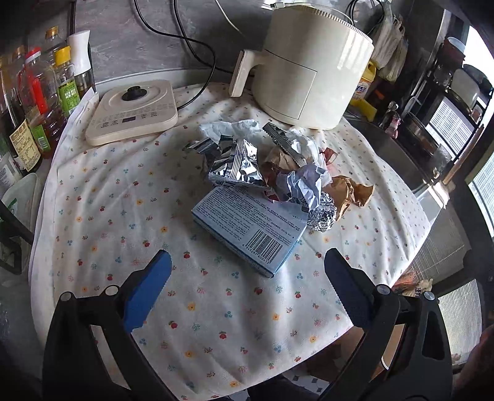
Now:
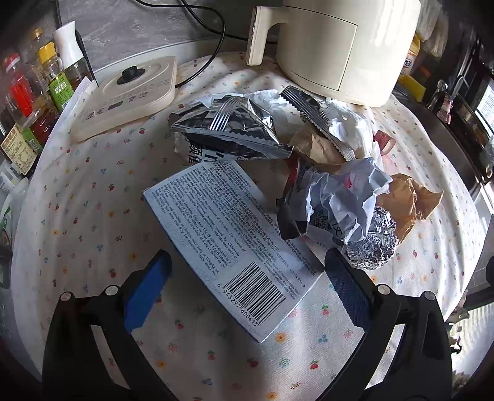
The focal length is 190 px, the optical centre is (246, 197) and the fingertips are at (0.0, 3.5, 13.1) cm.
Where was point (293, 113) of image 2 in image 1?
[265, 136]
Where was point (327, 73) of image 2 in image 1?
[290, 107]
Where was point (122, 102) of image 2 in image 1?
[135, 117]
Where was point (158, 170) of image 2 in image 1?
[175, 172]
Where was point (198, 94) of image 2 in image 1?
[195, 118]
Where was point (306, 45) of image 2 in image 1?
[277, 85]
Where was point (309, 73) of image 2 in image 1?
[277, 106]
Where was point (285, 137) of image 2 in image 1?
[263, 153]
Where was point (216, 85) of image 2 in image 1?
[208, 112]
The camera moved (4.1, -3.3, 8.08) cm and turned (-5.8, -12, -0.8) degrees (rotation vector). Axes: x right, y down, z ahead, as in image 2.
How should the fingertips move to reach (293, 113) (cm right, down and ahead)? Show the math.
Match in image 1: (265, 136)
Lens distortion: too large to triangulate
Estimated depth ~ 19.5 cm
Right of the camera ~ 5.3 cm
Down from the camera ~ -9.6 cm
Offset = (right, down, depth) - fingertips = (5.3, -9.6, 19.5) - (0.0, 3.5, 13.1) = (5.3, -13.1, 6.4) cm
Would the fingertips close on that exact spot? no
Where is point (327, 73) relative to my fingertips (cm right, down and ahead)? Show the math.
Match in image 1: (290, 107)
Lens distortion: too large to triangulate
Estimated depth ~ 20.2 cm
Right of the camera ~ 11.0 cm
Down from the camera ~ -17.1 cm
Offset = (right, down, depth) - fingertips = (11.0, -17.1, 20.2) - (0.0, 3.5, 13.1) = (11.0, -20.6, 7.1) cm
Would the fingertips close on that exact spot? no
